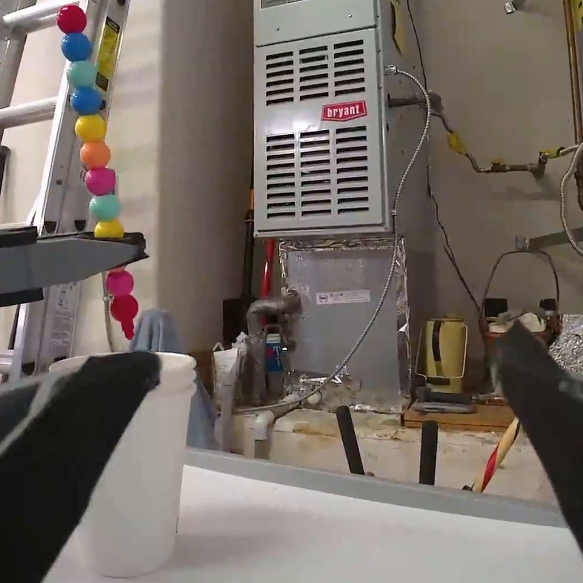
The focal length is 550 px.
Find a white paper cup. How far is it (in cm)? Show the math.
Pixel: (127, 532)
Endpoints: (110, 576), (194, 368)
Size in the image = √((194 − 110)² + (576 − 368)²) = 224 px
Real size ≈ 13.2 cm
Depth = focal length × real size ÷ size in the image = 550 × 13.2 ÷ 224 = 32.4 cm
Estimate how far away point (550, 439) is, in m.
0.092
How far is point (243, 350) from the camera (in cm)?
150.7
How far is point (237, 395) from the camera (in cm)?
145.1
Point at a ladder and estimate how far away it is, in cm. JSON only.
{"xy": [41, 322], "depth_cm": 112.6}
